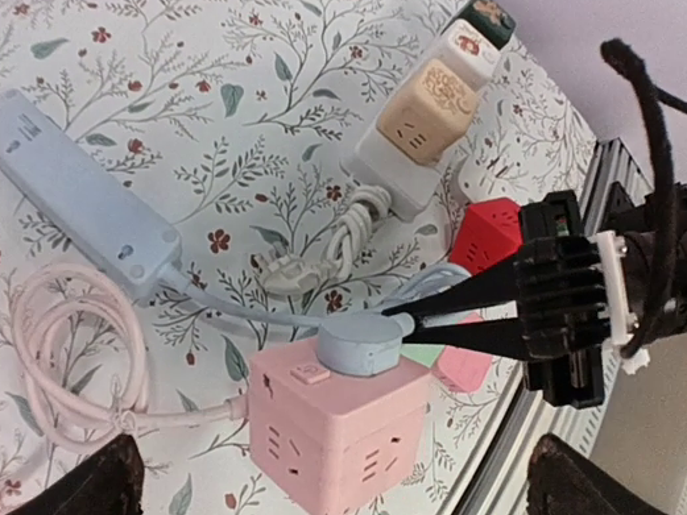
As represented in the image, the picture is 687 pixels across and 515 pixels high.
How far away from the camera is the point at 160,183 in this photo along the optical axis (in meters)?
0.297

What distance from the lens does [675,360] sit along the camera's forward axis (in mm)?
584

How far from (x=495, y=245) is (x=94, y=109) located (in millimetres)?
327

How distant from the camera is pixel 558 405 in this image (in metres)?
0.193

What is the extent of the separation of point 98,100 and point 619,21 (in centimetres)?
67.4

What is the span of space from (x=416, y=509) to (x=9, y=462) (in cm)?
29.7

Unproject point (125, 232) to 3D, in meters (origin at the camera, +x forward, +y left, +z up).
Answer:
(0.241, 0.127, 0.014)

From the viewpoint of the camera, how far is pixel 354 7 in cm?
43.5

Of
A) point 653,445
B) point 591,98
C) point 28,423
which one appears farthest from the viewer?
point 591,98

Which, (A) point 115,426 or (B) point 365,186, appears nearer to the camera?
(A) point 115,426

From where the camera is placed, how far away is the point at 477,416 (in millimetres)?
373

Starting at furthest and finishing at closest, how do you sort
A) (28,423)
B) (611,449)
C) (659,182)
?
(611,449), (28,423), (659,182)

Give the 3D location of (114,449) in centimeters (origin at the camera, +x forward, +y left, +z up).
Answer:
(8.3, 5.0, -4.3)

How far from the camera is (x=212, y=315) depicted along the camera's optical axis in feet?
0.959

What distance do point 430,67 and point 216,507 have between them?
1.167 feet

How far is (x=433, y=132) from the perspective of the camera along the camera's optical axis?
1.094 ft

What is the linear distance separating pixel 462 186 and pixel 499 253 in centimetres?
9.2

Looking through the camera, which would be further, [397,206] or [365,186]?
[397,206]

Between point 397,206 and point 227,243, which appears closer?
point 227,243

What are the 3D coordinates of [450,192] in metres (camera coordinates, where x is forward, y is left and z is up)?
(0.422, -0.103, 0.062)

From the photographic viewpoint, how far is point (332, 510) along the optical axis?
6.43 inches

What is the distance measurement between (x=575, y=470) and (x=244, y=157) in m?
0.308

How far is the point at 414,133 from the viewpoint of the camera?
343 mm
